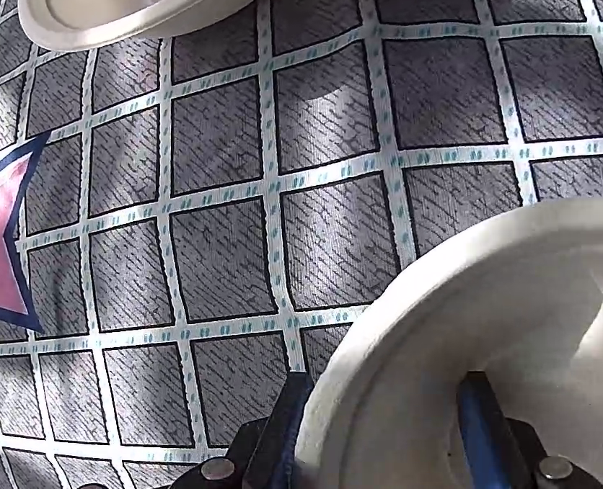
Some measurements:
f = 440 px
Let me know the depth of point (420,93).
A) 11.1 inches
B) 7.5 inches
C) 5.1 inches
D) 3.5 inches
C
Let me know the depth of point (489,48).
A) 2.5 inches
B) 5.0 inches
B
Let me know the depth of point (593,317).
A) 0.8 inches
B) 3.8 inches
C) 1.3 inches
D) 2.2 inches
B
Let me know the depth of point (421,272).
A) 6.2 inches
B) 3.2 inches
B
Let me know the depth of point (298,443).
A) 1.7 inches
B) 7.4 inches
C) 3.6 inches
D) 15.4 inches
C
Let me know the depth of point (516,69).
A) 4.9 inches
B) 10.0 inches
A
